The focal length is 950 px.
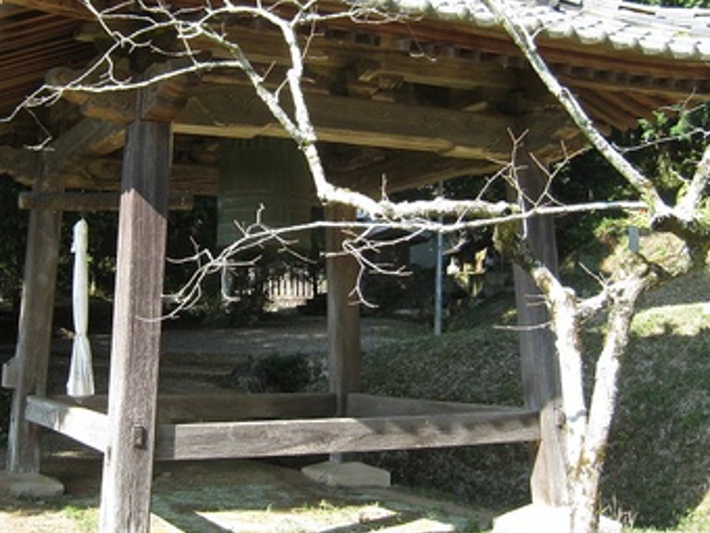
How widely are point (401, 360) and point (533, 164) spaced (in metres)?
5.25

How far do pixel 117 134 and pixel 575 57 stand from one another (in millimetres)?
2949

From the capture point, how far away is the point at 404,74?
5982 mm

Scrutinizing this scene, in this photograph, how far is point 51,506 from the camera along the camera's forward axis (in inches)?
273

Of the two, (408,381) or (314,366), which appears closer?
(408,381)

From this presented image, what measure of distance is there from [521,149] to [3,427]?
685cm

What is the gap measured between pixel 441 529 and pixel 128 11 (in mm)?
4005

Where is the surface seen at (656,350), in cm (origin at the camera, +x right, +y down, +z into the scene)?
(284, 77, 930)

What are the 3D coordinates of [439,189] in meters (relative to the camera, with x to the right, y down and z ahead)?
(1.59, -1.48, 18.06)

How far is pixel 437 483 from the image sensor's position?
29.0ft

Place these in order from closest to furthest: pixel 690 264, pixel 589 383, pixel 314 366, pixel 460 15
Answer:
pixel 690 264 < pixel 460 15 < pixel 589 383 < pixel 314 366

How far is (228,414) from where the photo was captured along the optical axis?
8352 millimetres

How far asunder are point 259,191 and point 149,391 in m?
1.66

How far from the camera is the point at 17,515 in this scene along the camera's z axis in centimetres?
661

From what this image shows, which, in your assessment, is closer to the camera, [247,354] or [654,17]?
[654,17]

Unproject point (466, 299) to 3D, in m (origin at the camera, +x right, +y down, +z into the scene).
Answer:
(2.29, 0.67, 19.93)

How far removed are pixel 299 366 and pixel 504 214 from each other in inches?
320

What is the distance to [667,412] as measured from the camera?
26.8 ft

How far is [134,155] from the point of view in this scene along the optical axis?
17.4ft

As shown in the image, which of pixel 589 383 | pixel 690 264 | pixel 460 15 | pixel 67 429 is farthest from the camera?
pixel 589 383

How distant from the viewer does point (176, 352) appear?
55.4 ft

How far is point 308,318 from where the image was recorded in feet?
75.7

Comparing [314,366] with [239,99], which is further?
[314,366]
